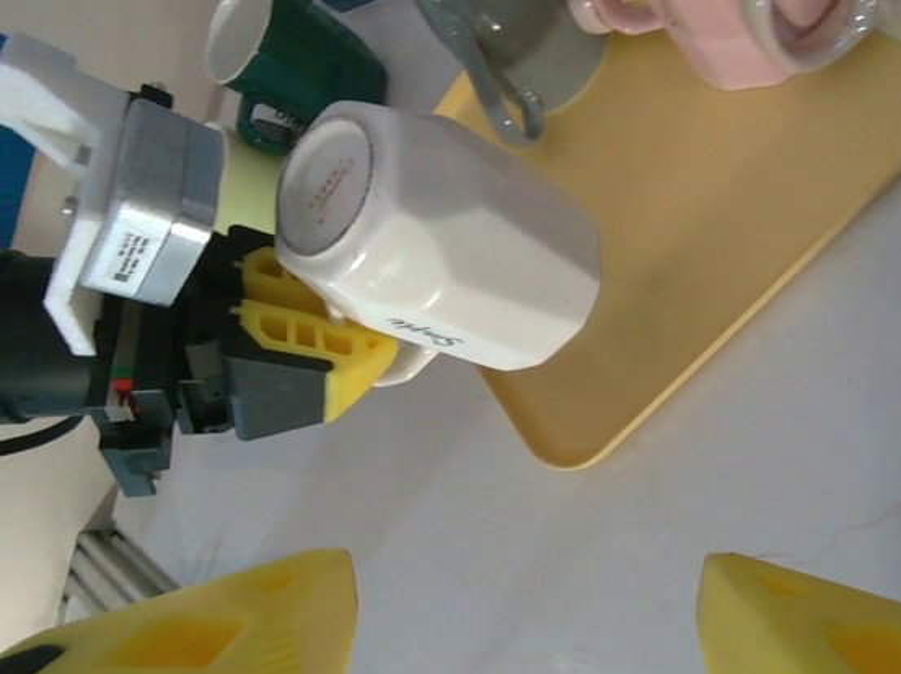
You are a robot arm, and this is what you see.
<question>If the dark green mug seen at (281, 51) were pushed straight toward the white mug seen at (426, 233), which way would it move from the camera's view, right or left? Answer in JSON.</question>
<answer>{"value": "right"}</answer>
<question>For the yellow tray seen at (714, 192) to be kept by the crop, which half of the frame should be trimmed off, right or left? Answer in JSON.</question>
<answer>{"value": "left"}</answer>
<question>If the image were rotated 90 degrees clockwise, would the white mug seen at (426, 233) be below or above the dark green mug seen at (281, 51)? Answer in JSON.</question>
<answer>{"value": "below"}</answer>
